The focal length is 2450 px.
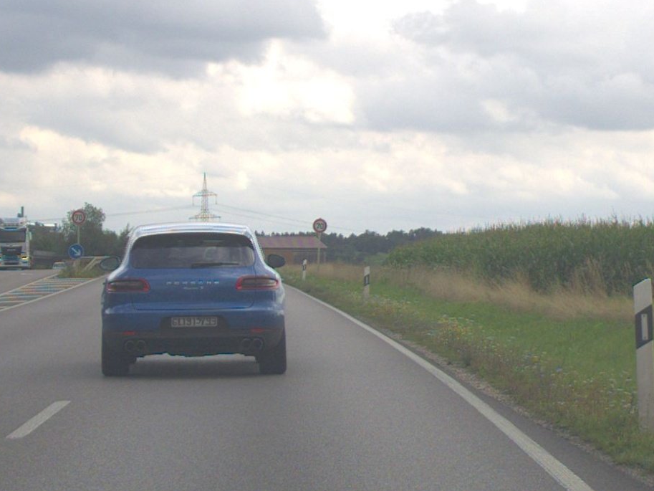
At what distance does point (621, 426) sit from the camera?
1725 centimetres

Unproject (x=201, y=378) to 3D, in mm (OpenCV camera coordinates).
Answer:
(-1268, 1326, 24762)

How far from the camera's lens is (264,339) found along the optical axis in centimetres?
2434

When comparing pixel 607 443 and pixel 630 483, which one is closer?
pixel 630 483

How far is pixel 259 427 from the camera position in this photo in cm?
1801

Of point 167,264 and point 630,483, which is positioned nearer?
point 630,483

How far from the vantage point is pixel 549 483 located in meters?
13.8

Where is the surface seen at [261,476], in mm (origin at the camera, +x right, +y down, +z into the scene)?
(-382, 1346, 14449)

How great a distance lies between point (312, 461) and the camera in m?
15.3

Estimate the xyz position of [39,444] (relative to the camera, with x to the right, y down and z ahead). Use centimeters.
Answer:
(-197, 135, 1683)

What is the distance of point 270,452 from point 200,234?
8962 mm

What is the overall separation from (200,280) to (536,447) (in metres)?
8.48

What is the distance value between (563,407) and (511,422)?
1.78m

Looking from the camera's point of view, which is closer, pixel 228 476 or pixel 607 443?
pixel 228 476

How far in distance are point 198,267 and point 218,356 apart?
103cm

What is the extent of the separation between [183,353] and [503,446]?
881 centimetres

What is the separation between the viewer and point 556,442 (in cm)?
1662

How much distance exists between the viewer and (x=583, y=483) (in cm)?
1382

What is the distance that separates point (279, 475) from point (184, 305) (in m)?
9.67

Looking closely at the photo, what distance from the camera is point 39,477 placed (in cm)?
1451

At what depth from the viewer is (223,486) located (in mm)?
13893

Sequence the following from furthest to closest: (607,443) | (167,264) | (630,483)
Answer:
(167,264) → (607,443) → (630,483)

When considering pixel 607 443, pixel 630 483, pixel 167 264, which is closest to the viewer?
pixel 630 483
